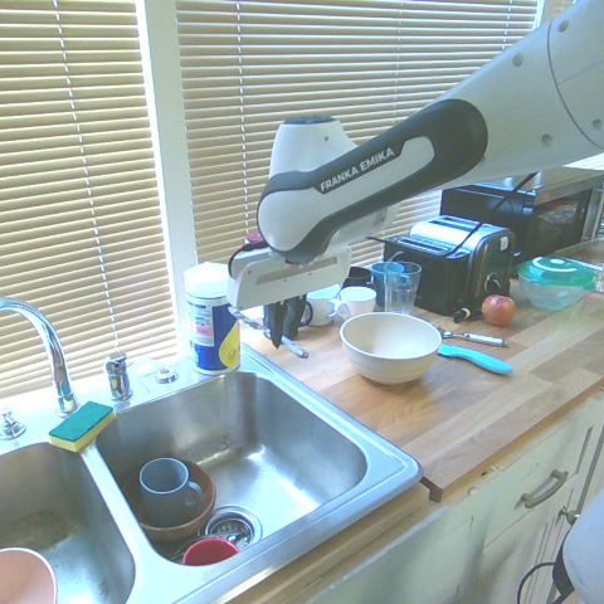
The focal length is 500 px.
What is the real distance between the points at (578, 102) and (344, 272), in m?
0.429
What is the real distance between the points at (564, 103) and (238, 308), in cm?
43.8
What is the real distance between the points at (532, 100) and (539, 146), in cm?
3.6
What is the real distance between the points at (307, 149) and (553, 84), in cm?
27.8
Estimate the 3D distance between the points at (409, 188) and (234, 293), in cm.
31.1
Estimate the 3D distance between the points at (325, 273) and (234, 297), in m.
0.153
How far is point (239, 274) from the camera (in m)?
0.674
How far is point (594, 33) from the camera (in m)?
0.331
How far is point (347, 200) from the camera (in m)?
0.468
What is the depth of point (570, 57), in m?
0.343
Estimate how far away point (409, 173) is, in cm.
42.2
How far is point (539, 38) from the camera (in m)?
0.368
